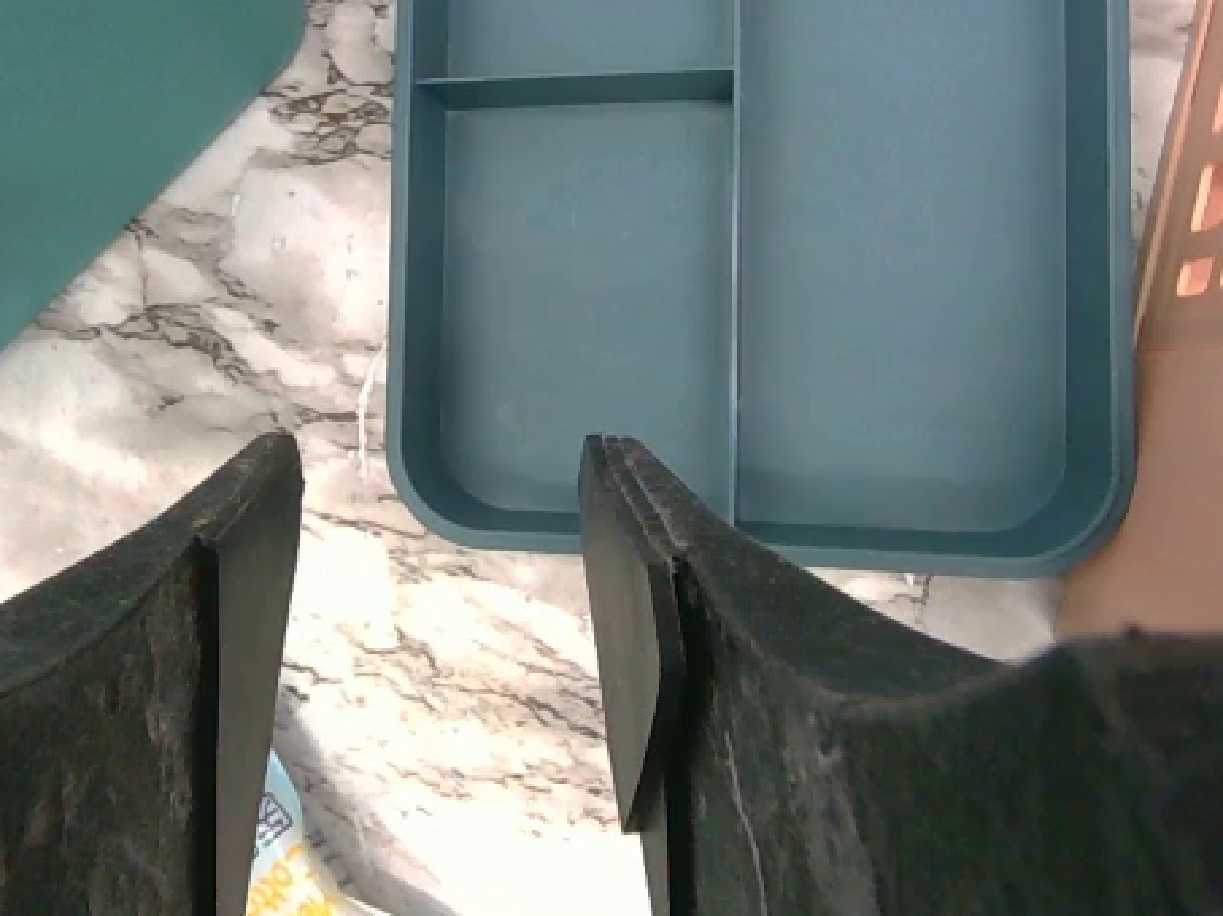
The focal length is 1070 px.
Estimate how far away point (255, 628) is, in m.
0.117
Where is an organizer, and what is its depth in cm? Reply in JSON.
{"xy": [762, 198], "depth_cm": 25.3}
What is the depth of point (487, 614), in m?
0.266
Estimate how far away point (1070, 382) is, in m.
0.234
